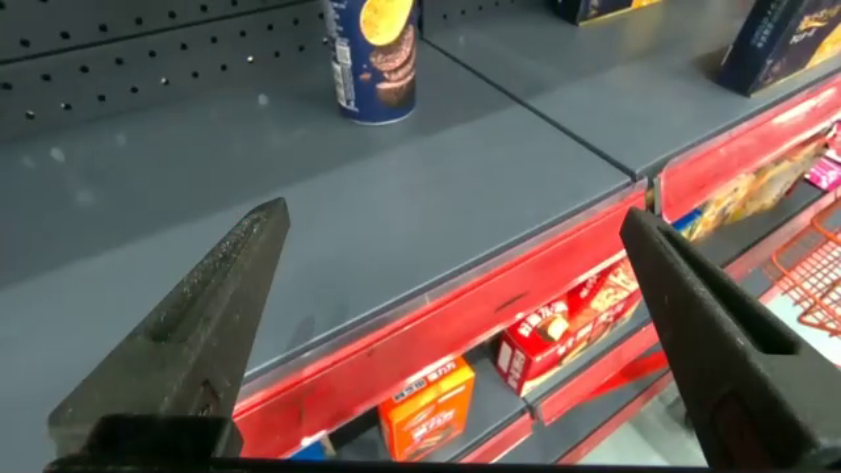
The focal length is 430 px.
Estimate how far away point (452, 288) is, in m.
0.227
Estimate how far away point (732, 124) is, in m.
0.324
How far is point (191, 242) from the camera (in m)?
0.240
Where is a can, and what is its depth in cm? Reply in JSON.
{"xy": [372, 25], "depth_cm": 26.5}
